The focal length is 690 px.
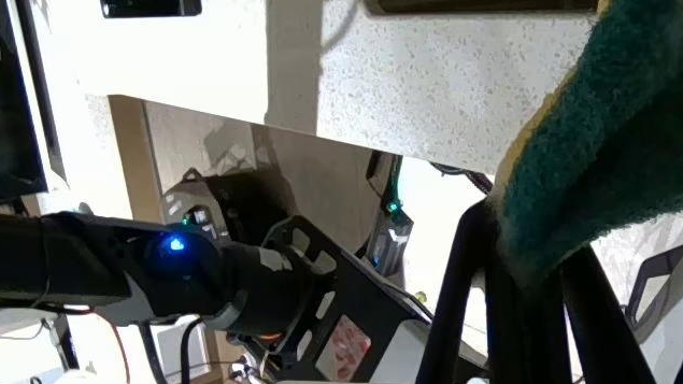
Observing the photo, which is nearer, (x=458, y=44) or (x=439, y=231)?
(x=458, y=44)

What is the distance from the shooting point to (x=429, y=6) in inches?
21.40

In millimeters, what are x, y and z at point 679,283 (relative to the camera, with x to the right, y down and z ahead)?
(528, 142, 1019)

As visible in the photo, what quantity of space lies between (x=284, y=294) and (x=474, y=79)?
1.028 feet

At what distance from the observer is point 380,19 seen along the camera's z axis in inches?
20.17

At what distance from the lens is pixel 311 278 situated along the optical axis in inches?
26.87

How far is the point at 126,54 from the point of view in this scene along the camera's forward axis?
3.162 feet

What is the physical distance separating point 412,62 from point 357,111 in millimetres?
78

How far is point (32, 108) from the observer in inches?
53.15

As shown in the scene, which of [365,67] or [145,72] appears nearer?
[365,67]

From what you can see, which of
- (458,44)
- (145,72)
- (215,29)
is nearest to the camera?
(458,44)

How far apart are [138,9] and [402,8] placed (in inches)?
18.21

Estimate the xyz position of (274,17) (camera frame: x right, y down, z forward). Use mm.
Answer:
(-55, -148, 630)

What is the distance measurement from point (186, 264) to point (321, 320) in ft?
0.480

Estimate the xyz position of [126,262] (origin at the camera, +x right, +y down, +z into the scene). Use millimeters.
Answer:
(-161, 56, 558)

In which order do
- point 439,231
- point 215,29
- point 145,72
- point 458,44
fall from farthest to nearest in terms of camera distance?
1. point 439,231
2. point 145,72
3. point 215,29
4. point 458,44

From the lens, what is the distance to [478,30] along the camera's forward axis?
429 mm

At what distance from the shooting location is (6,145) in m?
1.360

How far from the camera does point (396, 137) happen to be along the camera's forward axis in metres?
0.517

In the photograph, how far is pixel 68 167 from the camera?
1.372 m

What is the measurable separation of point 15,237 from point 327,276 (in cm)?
27.4

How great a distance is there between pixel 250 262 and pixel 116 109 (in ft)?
1.998
